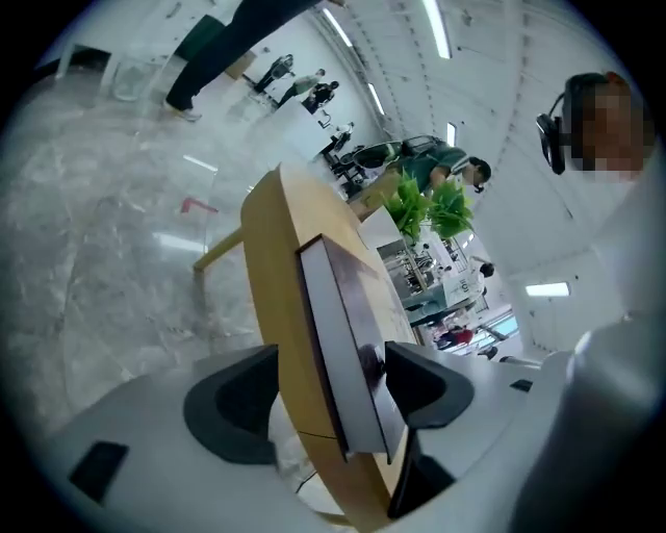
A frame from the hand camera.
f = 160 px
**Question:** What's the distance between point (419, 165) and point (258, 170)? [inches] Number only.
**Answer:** 49.7

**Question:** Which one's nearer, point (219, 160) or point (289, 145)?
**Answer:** point (219, 160)

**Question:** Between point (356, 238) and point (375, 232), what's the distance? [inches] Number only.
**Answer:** 2.4

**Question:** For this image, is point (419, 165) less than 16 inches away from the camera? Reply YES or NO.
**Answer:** NO.

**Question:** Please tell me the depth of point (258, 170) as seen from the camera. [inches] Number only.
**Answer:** 42.5

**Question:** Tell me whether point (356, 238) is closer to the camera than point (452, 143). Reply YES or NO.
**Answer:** YES.

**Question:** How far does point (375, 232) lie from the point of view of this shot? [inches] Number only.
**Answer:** 15.7

